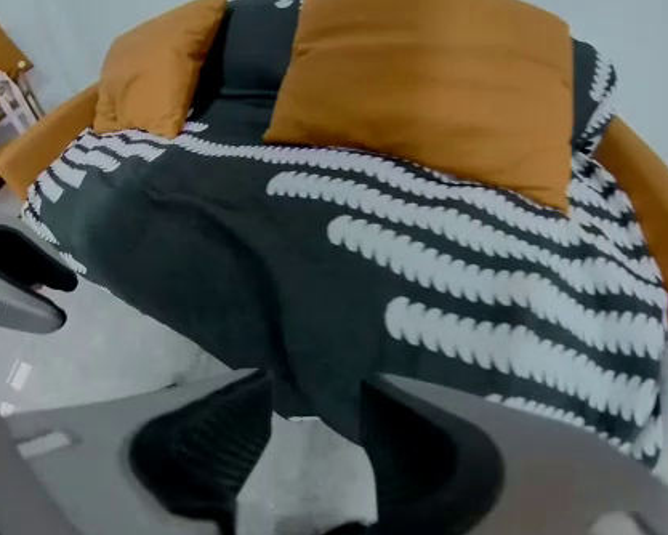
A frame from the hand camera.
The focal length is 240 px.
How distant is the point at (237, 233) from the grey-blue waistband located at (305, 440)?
This image doesn't seem to have a grey-blue waistband in it.
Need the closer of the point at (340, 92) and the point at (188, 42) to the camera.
The point at (340, 92)
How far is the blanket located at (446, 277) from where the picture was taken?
9.8 inches
